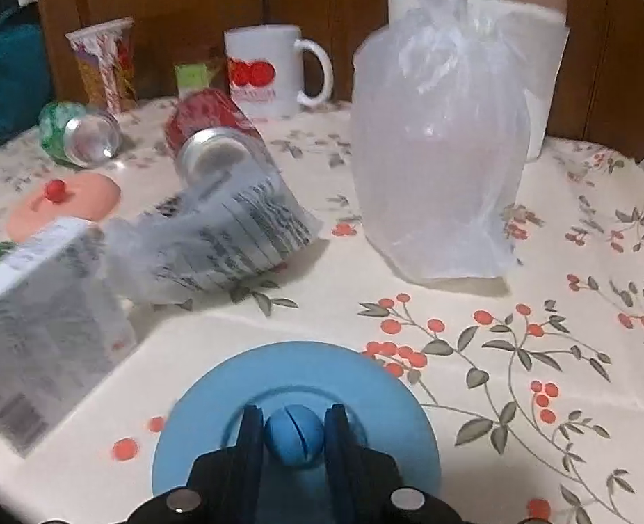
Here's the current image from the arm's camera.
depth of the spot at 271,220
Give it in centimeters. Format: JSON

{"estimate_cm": 20.9}

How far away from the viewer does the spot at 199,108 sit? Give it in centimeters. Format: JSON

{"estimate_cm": 34.9}

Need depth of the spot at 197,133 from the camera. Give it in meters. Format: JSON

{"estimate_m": 0.268}

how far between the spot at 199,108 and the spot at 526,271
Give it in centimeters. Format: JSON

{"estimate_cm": 28.9}

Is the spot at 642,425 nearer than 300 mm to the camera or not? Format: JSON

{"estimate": true}

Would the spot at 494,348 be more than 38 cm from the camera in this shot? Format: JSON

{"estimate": false}

